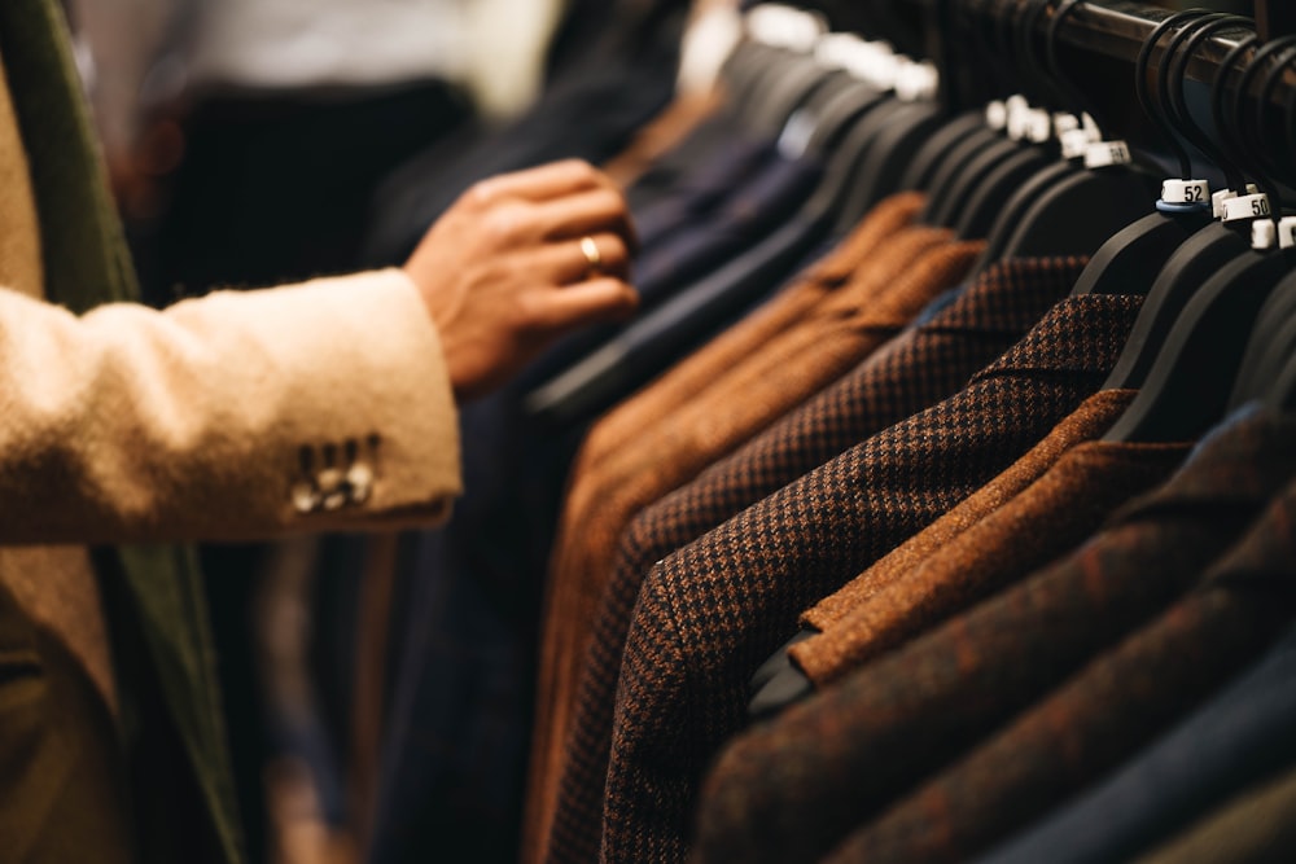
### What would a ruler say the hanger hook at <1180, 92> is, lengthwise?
9.0 centimetres

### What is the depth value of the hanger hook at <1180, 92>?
107.7 centimetres

